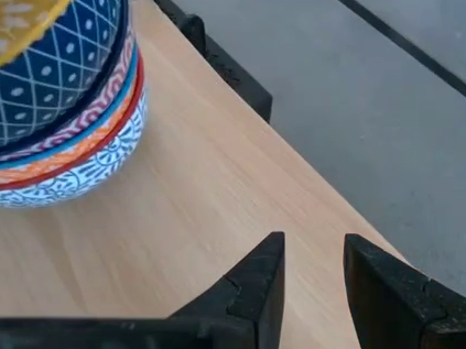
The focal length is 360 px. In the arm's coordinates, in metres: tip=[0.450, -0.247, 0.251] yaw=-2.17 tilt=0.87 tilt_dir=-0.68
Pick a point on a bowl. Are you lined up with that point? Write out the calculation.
Bowl: pixel (9, 76)
Where the gripper would land if lowered vertically: (289, 293)
Gap right in the image ~ -0.089 m
Gap up in the image ~ 0.038 m
Image right, in the arm's axes = (cos(yaw), sin(yaw)) = (cos(-2.17), sin(-2.17)) = (-0.564, -0.826)
Image up, in the arm's axes = (-sin(yaw), cos(yaw)) = (0.826, -0.564)
Move = gap right * image right + gap up * image up = -0.089 * (-0.564, -0.826) + 0.038 * (0.826, -0.564) = (0.082, 0.052) m
Goal = tip + move = (0.450, -0.247) + (0.082, 0.052) = (0.532, -0.195) m
Distance to move = sqrt(0.082**2 + 0.052**2) = 0.097 m
Lined up (within 0.02 m)? 0.097 >= 0.02, so no
